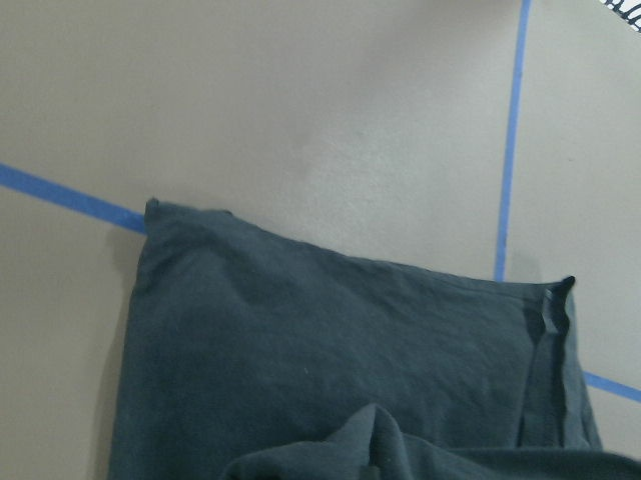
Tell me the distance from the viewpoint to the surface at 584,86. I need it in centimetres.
~45.7 cm
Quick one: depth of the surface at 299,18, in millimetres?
~319 mm
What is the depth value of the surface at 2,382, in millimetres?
~208 mm
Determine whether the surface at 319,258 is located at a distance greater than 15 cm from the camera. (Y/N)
Y
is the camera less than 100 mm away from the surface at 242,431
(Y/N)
N
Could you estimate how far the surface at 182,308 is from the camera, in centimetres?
~23.9 cm
